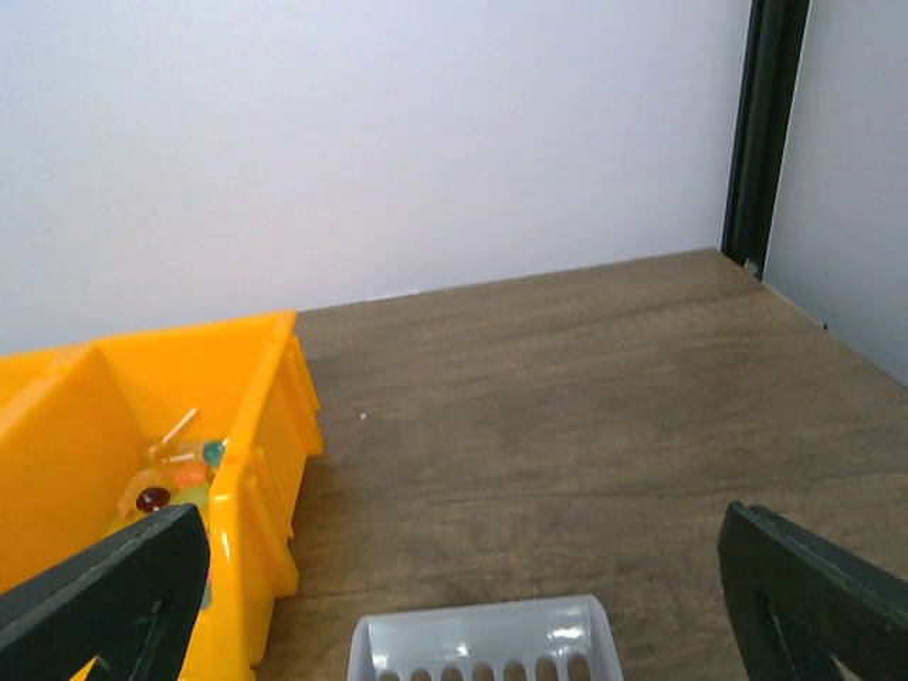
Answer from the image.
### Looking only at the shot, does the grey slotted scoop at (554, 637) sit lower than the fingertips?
Yes.

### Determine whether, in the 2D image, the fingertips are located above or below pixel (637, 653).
Above.

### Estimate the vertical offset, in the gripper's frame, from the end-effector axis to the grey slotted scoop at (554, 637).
103 mm down.

